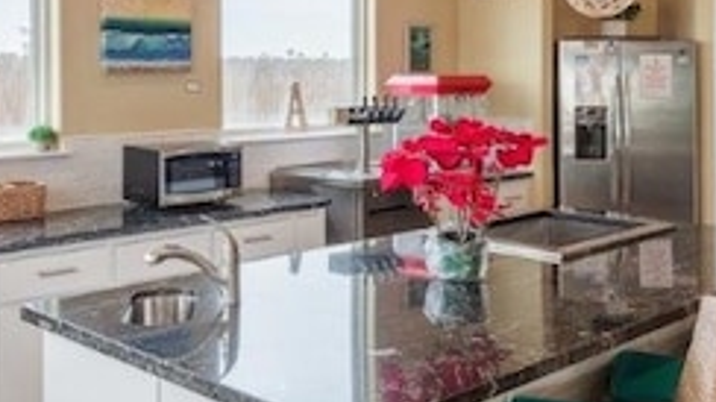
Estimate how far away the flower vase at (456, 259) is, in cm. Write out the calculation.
Opposite edges: (425, 256), (487, 256)
Real size ≈ 17.4 cm
Size in pixels = 487 - 425 = 62 px
Focal length ≈ 990 px
Distance = focal length · real size / size in pixels = 990 · 17.4 / 62 = 277.8 cm
